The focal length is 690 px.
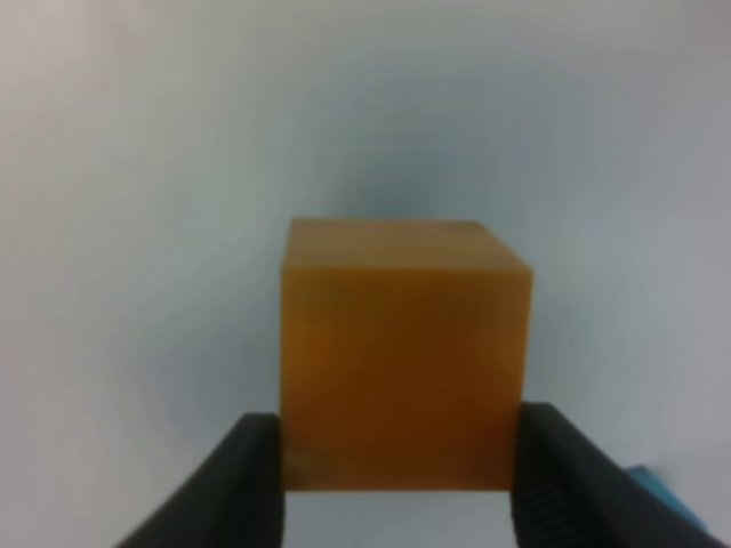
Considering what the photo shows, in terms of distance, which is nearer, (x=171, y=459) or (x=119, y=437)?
(x=171, y=459)

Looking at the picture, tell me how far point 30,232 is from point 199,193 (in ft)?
0.16

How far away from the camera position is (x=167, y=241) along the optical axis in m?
0.21

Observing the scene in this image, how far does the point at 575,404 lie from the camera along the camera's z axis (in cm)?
26.7

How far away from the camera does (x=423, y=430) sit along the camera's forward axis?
0.362ft

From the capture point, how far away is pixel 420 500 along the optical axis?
0.857 feet

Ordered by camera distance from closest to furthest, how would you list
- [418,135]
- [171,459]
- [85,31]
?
1. [171,459]
2. [85,31]
3. [418,135]

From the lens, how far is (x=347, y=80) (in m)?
0.21

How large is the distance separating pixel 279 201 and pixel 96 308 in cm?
6.4

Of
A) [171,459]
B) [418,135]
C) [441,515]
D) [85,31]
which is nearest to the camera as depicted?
[171,459]

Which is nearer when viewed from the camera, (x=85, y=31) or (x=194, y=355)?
(x=85, y=31)

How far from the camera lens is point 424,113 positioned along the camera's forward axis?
0.726 feet

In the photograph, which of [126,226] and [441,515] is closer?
[126,226]

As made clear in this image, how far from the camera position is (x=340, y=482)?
0.366ft

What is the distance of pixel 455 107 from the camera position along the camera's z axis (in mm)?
223

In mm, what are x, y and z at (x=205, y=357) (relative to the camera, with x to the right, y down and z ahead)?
(-53, 27, 225)

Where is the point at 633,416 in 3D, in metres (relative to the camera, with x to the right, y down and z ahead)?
(0.042, 0.022, 0.110)

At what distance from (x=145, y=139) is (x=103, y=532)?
14.1 cm

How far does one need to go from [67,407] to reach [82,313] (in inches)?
1.22

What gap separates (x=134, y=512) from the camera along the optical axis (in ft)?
0.30

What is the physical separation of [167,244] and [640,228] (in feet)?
0.54

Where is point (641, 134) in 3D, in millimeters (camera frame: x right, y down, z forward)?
(95, -49, 243)
